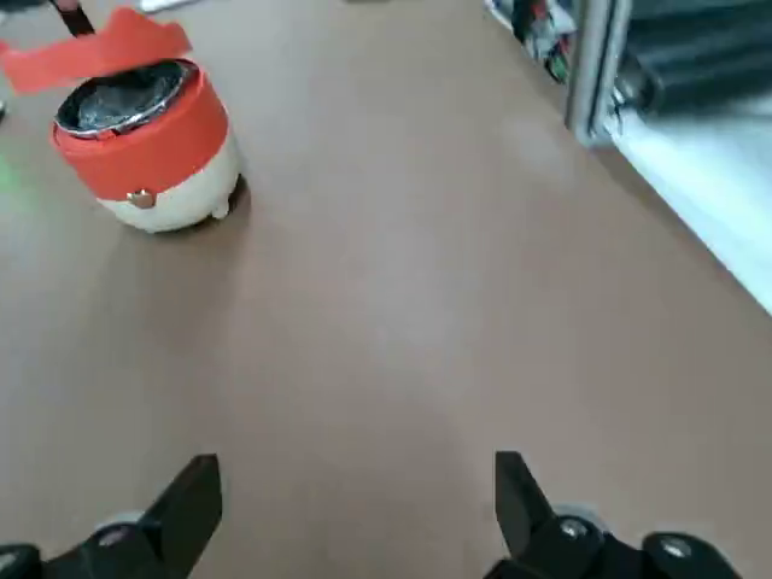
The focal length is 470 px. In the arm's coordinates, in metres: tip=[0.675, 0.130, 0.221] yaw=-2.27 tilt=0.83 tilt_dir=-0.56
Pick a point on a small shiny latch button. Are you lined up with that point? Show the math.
Small shiny latch button: at (142, 199)
Going straight down, the gripper lands at: (423, 570)
Offset right in the picture ~ -0.266 m
Offset up in the picture ~ 0.330 m
Picture right, in the arm's axes = (cos(yaw), sin(yaw)) = (cos(-2.27), sin(-2.27)) = (-0.644, -0.765)
Picture up, in the arm's axes = (-sin(yaw), cos(yaw)) = (0.765, -0.644)
Move = offset right * picture right + offset up * picture up = -0.266 * (-0.644, -0.765) + 0.330 * (0.765, -0.644) = (0.424, -0.009) m
Goal = tip + move = (0.675, 0.130) + (0.424, -0.009) = (1.099, 0.121) m
Distance to move = sqrt(0.424**2 + (-0.009)**2) = 0.424 m
Lined up (within 0.02 m)? 0.424 >= 0.02, so no
